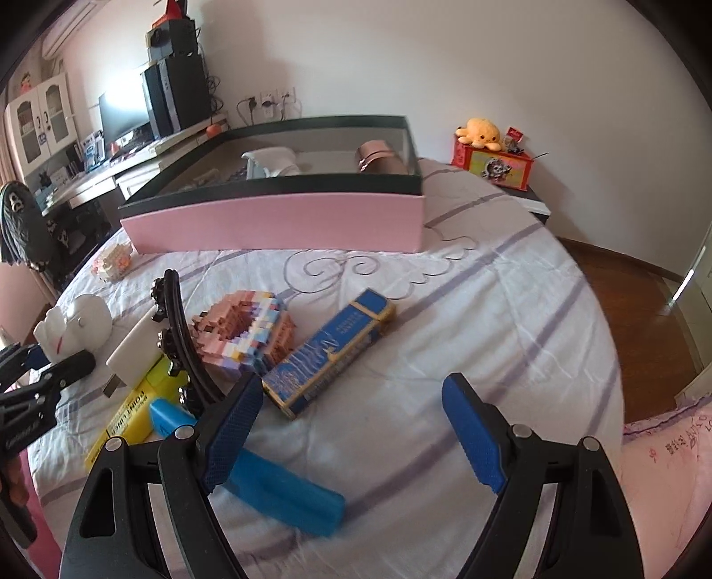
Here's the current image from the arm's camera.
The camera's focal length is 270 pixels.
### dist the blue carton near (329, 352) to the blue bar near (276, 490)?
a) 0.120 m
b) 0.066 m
b)

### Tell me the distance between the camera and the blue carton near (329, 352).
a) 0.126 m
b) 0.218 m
a)

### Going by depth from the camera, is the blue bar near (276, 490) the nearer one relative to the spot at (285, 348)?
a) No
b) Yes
b)

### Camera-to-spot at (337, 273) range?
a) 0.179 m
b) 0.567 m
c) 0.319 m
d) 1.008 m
a)

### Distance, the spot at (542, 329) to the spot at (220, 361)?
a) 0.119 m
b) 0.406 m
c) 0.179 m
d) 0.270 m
c)

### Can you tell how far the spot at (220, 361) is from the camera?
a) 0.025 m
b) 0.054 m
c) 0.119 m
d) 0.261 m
c)

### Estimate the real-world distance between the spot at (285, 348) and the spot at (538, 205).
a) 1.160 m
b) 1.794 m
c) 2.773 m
a)

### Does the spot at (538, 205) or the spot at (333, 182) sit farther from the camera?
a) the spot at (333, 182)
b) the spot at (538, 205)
b)

